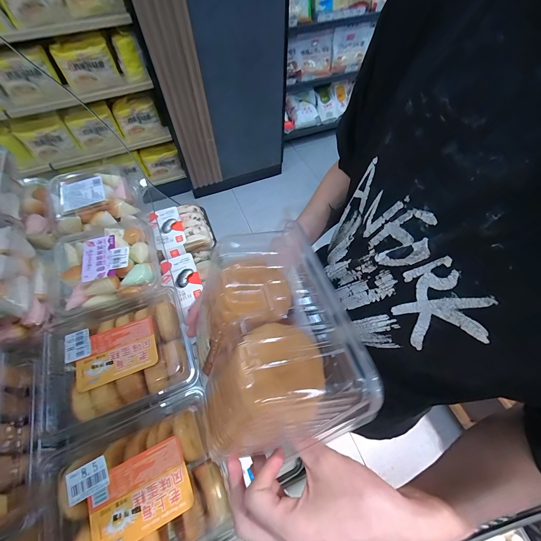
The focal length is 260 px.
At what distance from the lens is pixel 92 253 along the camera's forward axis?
1.341ft

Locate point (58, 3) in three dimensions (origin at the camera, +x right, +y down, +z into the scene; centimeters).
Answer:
(-67.4, -84.7, 83.9)

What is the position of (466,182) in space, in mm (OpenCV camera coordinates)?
(133, -59, 179)

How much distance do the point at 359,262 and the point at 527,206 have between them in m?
0.140

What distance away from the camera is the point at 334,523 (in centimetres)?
18.0

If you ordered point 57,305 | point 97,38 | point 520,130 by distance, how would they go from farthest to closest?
point 97,38 > point 57,305 > point 520,130

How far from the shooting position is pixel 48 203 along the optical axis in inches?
20.57

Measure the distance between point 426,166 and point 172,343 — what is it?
34.5cm

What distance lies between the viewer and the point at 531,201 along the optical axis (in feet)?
0.488

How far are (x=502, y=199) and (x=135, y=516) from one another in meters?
0.417

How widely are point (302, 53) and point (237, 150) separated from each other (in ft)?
2.185

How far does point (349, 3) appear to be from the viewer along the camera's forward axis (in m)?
1.420

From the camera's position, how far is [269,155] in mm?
1683

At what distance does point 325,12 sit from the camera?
1.380 metres

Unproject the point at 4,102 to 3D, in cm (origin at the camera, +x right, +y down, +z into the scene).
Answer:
(-102.3, -64.6, 101.8)

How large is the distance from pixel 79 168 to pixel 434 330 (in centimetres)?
161.8

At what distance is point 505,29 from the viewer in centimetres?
15.3

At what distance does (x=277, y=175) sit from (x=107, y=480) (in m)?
1.774

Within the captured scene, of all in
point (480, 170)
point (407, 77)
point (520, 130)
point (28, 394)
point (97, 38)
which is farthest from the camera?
point (97, 38)

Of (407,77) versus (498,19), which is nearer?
(498,19)

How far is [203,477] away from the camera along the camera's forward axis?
0.292 metres

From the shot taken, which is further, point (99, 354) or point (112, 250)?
point (112, 250)

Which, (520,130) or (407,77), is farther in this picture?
(407,77)
